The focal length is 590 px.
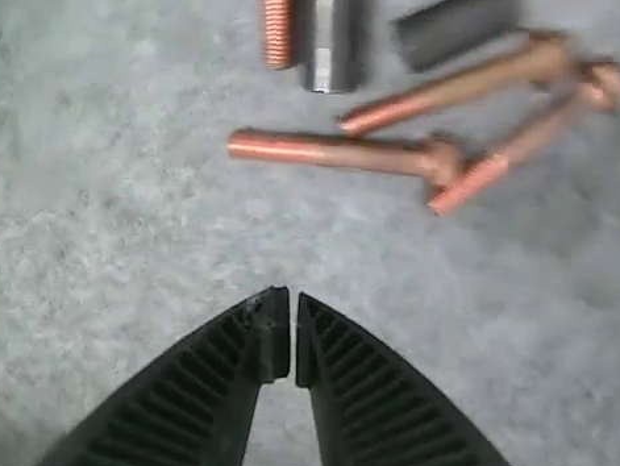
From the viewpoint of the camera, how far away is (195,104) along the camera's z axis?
19.9 centimetres

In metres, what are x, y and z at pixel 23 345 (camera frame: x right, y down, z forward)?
(-0.106, 0.042, 0.227)

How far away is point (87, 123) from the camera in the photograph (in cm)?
20.0

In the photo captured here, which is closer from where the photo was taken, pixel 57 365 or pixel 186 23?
pixel 186 23

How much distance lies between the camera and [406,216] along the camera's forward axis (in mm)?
213

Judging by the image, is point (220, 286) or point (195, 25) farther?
point (220, 286)

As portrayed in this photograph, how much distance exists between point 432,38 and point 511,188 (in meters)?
0.061

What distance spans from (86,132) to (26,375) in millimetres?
98

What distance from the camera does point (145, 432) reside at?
0.090 m

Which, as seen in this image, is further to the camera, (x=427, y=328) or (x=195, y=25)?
(x=427, y=328)

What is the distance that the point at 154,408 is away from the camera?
0.095m

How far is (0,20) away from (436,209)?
154 mm

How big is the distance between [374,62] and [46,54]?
106 mm

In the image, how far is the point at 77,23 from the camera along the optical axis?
19.0 cm

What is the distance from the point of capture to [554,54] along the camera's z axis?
0.602 feet

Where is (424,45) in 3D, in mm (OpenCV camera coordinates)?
(37, -61, 189)

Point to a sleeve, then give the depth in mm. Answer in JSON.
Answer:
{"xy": [333, 33], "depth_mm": 191}

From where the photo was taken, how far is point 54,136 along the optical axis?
201 mm
